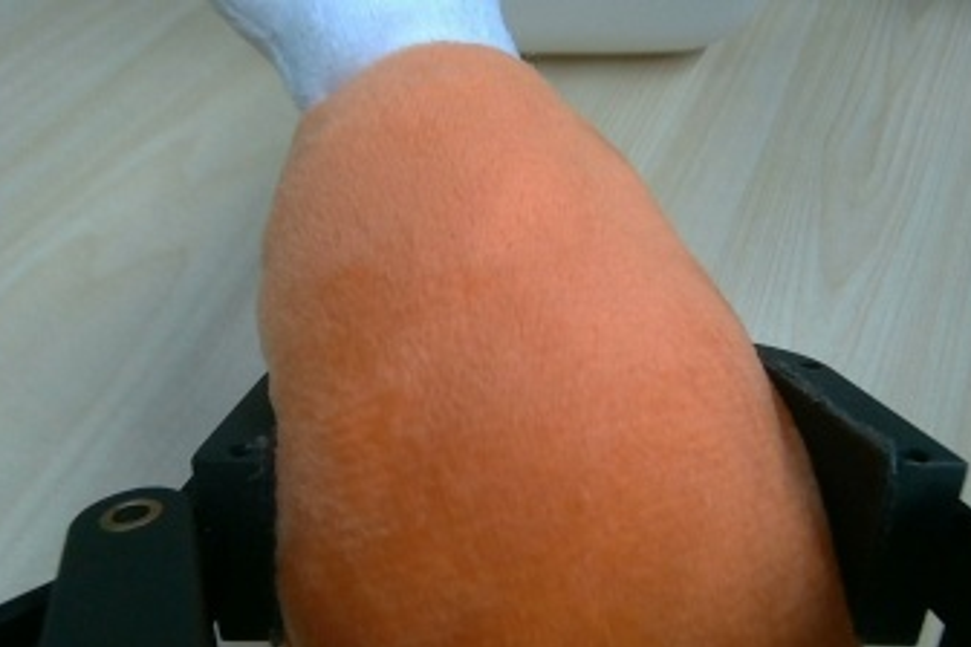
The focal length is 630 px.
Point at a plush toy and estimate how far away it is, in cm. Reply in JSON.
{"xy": [553, 535], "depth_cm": 6.1}
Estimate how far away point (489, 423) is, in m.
0.063
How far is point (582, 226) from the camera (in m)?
0.072
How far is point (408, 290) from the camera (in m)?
0.067
